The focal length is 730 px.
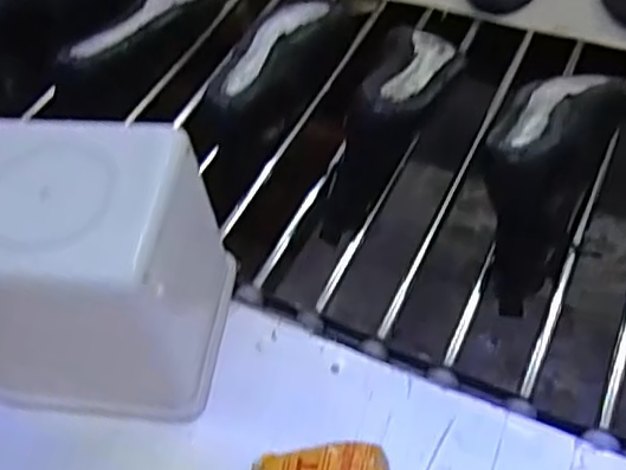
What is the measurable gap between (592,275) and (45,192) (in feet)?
1.975

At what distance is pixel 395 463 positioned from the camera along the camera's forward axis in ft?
1.568

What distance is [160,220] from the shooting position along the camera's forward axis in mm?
428

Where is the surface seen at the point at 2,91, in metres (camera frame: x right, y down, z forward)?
(-0.346, -0.160, 0.806)

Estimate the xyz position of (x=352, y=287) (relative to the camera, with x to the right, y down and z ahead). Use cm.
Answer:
(4.2, 5.6, 78.5)

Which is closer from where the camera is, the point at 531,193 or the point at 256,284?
the point at 531,193

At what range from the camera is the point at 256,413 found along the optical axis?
1.644 feet

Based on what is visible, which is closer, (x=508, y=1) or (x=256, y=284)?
(x=256, y=284)

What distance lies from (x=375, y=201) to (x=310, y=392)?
8.09 inches

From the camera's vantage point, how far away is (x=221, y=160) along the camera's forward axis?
718 mm

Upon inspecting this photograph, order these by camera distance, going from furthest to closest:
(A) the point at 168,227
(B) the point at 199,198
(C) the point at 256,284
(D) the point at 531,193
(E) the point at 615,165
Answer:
(E) the point at 615,165 → (C) the point at 256,284 → (D) the point at 531,193 → (B) the point at 199,198 → (A) the point at 168,227

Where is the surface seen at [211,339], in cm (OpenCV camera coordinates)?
(-7.5, 7.7, 53.2)

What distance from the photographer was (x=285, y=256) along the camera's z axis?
63.7cm

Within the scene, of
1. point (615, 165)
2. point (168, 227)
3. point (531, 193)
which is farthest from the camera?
point (615, 165)

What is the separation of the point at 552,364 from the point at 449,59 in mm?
312

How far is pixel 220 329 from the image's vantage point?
1.794ft

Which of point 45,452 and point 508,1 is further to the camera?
point 508,1

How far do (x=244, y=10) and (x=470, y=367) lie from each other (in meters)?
0.490

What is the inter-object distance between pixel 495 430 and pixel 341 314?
1.004 feet

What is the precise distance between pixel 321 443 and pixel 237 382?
0.076m

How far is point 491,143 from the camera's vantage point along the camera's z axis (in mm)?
571

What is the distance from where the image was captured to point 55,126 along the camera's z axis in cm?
46.7

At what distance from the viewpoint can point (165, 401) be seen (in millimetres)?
495
